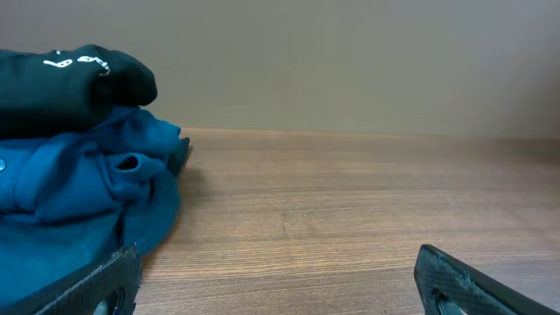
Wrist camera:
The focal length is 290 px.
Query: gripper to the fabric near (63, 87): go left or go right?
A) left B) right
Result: A)
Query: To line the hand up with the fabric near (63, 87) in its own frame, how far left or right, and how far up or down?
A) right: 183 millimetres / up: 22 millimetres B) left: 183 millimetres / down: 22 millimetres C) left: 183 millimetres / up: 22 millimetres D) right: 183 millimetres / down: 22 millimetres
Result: C)
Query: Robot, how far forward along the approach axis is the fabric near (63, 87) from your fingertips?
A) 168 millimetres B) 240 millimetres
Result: A)
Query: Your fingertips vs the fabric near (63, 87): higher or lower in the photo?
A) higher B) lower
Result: B)
